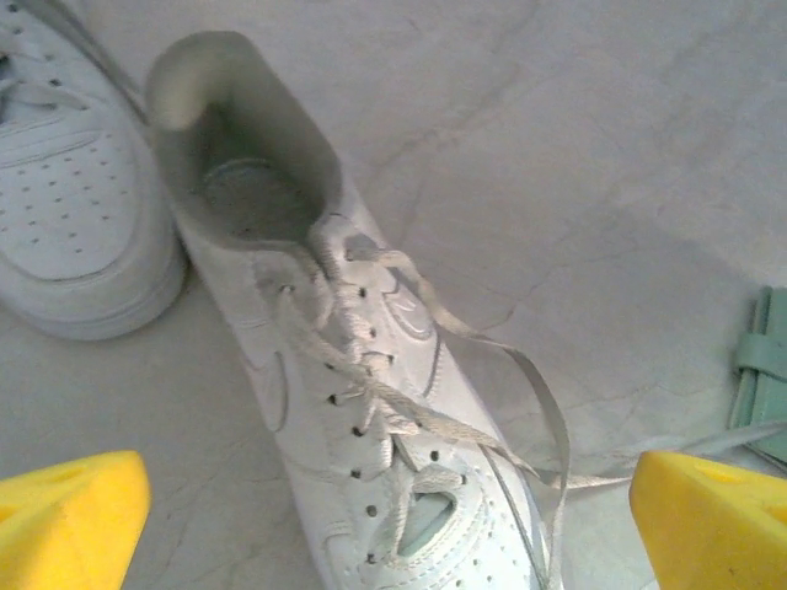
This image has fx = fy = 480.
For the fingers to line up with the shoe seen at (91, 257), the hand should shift 0.126 m to the left.
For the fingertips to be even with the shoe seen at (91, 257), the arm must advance 0.123 m.
